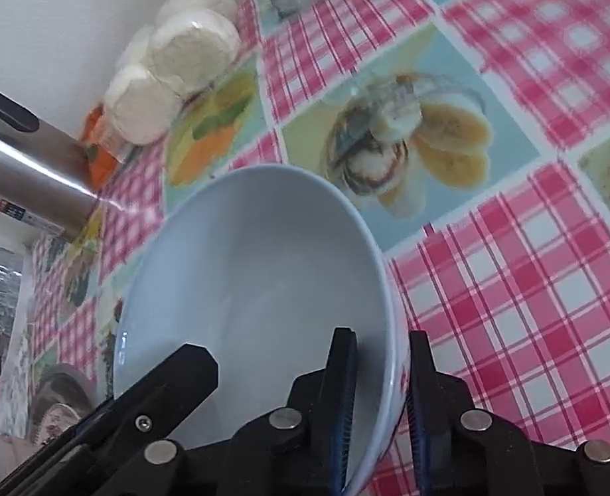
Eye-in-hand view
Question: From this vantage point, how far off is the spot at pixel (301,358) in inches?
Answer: Around 5.4 in.

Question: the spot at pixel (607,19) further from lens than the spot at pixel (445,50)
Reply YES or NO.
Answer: NO

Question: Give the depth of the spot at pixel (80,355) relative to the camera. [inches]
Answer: The depth is 14.0 in.

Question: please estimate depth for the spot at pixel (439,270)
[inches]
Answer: Around 6.0 in.

